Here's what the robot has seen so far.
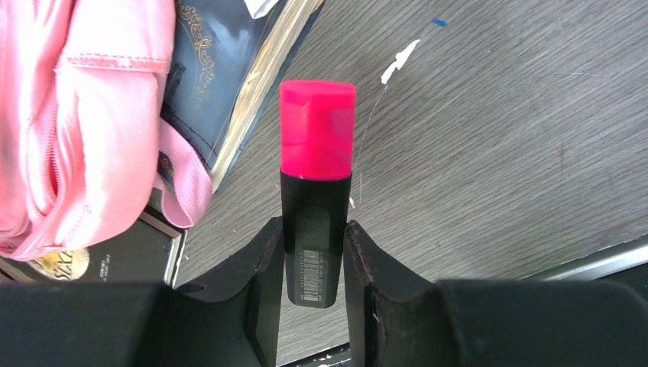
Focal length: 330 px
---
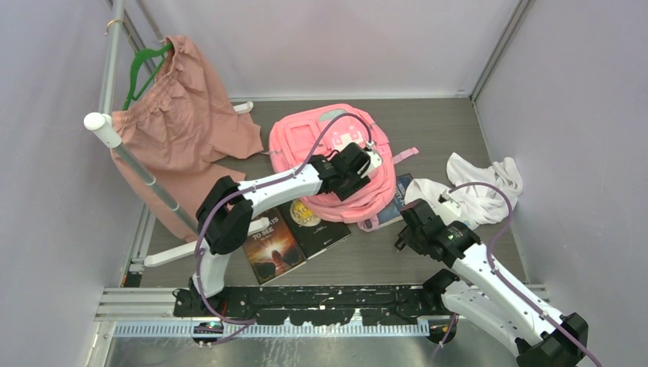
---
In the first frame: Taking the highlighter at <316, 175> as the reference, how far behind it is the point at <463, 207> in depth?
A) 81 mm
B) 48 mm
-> A)
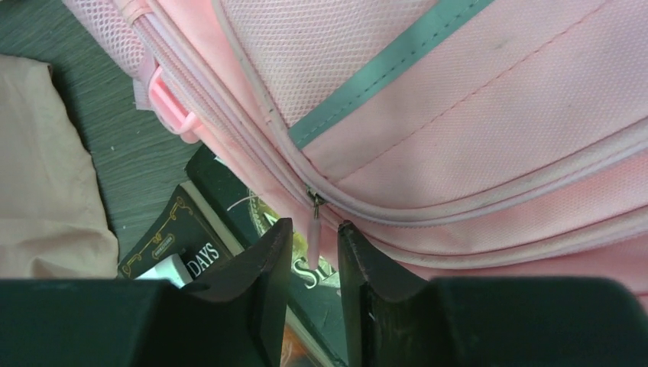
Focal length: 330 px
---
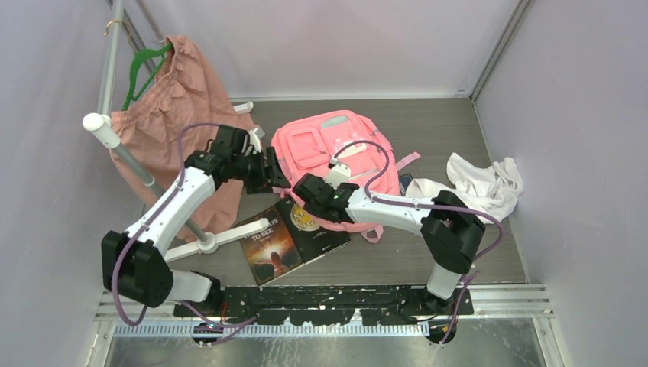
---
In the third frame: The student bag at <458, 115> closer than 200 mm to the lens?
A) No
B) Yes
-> B)
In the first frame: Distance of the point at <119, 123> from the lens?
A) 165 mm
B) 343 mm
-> A)
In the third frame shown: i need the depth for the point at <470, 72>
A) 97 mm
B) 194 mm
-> A)
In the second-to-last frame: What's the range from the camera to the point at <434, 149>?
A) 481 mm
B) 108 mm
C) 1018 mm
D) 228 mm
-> B)
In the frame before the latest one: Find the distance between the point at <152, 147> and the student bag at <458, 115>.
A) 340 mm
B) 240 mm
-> B)
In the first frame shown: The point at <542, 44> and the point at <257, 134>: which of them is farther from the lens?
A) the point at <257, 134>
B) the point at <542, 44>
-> A)
